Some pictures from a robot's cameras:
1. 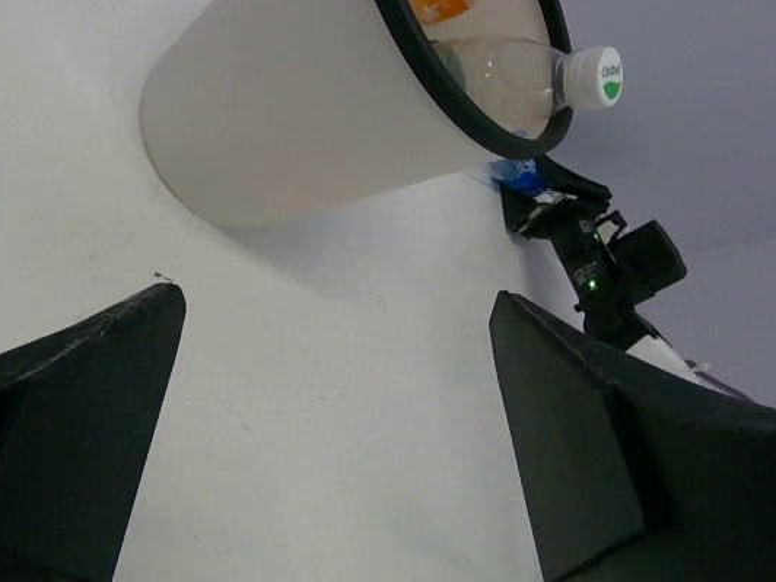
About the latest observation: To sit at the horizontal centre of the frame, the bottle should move left.
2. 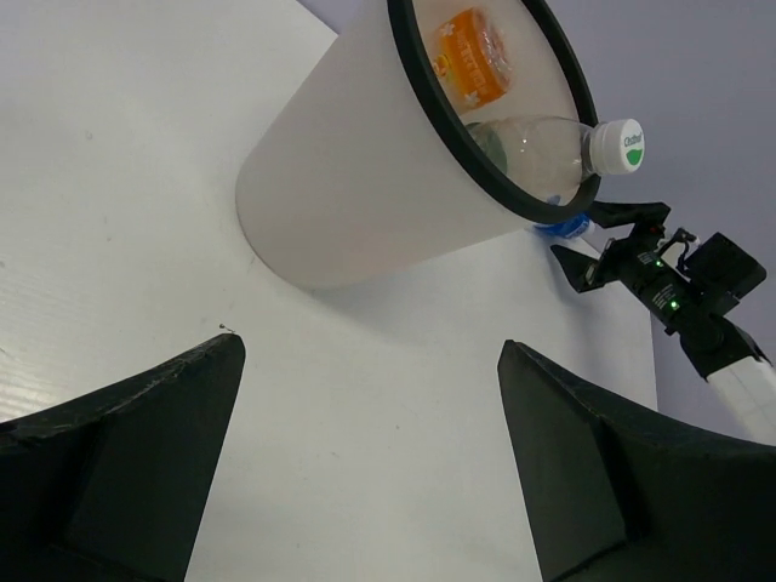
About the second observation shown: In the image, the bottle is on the right.
